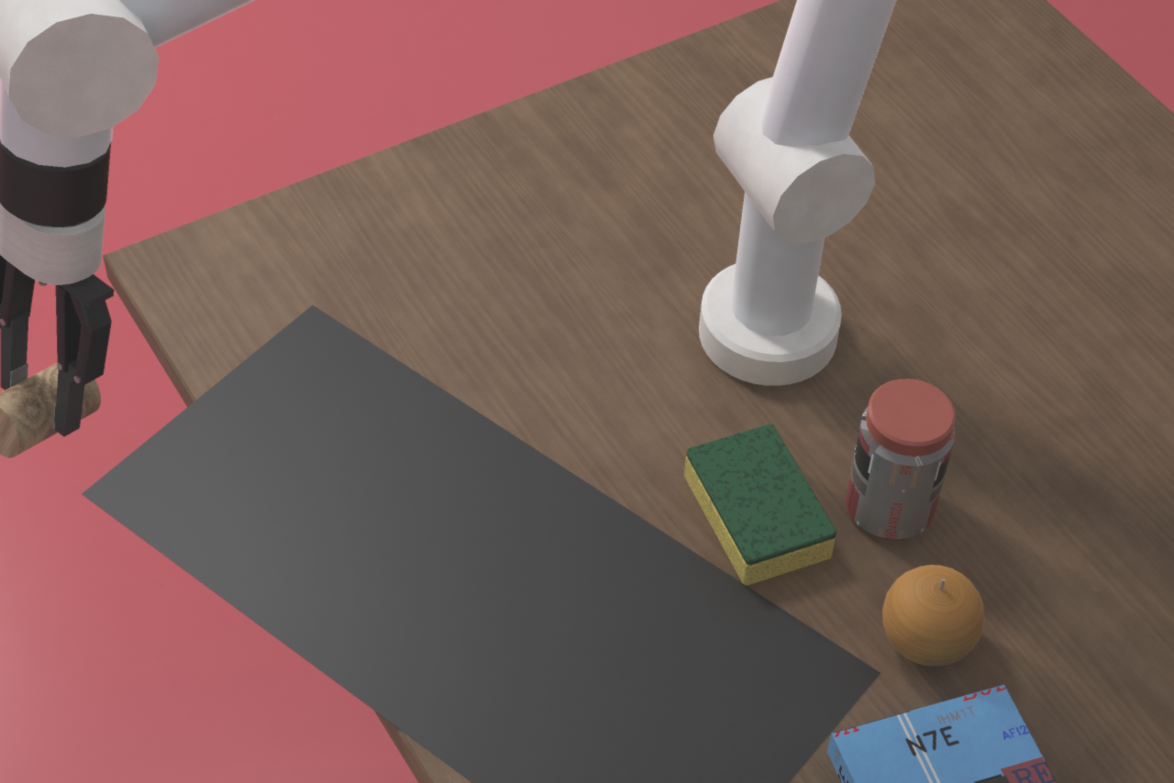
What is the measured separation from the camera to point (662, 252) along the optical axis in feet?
5.388

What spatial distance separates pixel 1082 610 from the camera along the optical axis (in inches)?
56.44

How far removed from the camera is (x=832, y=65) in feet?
4.437

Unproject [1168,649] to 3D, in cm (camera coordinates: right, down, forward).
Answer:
(39.6, 17.6, 141.5)

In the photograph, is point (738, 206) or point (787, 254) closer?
point (787, 254)

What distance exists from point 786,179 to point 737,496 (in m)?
0.224

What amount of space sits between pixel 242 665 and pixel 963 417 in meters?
0.945

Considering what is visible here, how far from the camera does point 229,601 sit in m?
1.415

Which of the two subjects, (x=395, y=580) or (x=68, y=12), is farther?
(x=395, y=580)

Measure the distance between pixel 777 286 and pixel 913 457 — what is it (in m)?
0.179

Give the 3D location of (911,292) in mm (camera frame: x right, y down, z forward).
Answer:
(253, -78, 1623)

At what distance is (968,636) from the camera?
4.472 feet

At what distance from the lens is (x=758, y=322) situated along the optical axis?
5.035 ft

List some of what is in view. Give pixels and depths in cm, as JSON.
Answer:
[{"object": "sponge", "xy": [759, 504], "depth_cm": 144.4}, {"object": "cylinder", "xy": [36, 411], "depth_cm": 126.9}]

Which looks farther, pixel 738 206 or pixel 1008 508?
pixel 738 206

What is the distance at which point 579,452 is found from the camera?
1.509m

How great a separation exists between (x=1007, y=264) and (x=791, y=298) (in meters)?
0.230

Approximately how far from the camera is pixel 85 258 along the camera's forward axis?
1190 millimetres
